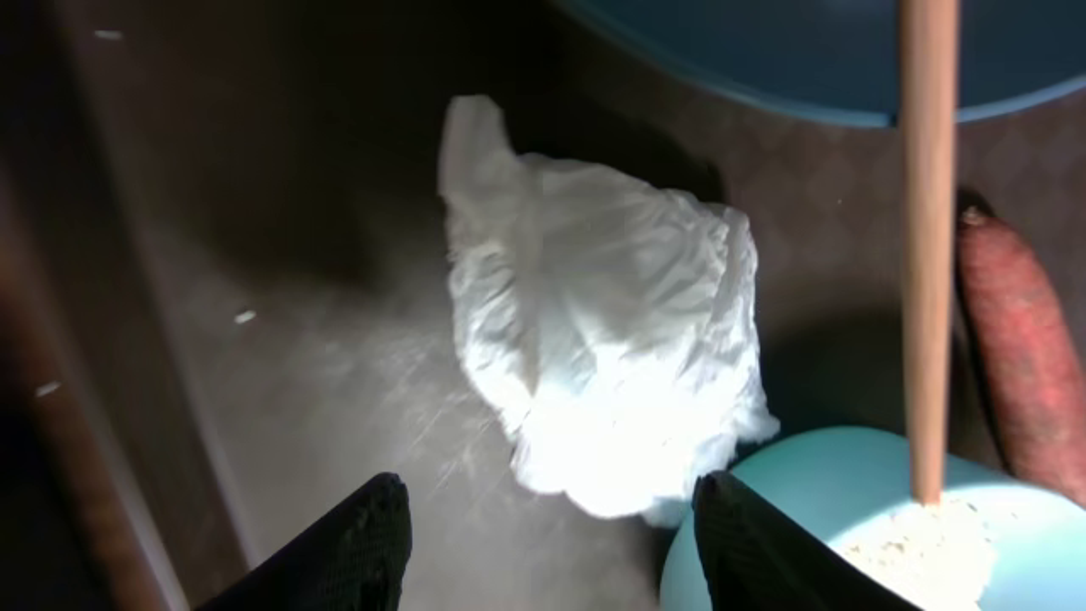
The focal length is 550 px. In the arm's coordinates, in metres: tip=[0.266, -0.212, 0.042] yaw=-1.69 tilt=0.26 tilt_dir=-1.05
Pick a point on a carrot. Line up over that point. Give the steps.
Carrot: pixel (1012, 304)
Going straight down, the gripper lands at: (514, 415)
Offset right in the picture ≈ 0.133 m
Offset up in the picture ≈ 0.019 m
Picture right, in the arm's axes = (cos(yaw), sin(yaw)) = (cos(-1.69), sin(-1.69)) = (-0.119, -0.993)
Picture up, in the arm's axes = (-sin(yaw), cos(yaw)) = (0.993, -0.119)
Move = offset right × picture right + offset up × picture up = 0.133 × (-0.119, -0.993) + 0.019 × (0.993, -0.119) = (0.003, -0.134) m
Goal = tip + move = (0.266, -0.212) + (0.003, -0.134) = (0.269, -0.346) m
Distance to move = √(0.003² + (-0.134)²) = 0.134 m
Lined up already (within 0.02 m)? 0.134 ≥ 0.02, so no
